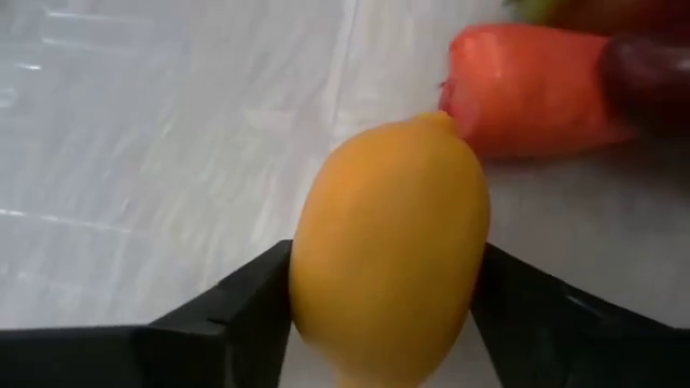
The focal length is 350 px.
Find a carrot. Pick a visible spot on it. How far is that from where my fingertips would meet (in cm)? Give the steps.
Where the fingertips would meet: at (380, 258), depth ~ 11.0 cm
Carrot: at (521, 97), depth ~ 9.8 cm
Ahead = object depth - fingertip depth = 9.8 - 11.0 = -1.2 cm
Right of the fingertips ~ 3.9 cm
Down from the fingertips ~ -4.7 cm
Straight-line distance = sqrt(ahead**2 + right**2 + down**2) = sqrt((-1.2)**2 + 3.9**2 + (-4.7)**2) = 6.2 cm
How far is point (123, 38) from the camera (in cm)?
15.1
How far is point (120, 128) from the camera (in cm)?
14.1
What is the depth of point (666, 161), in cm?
12.3
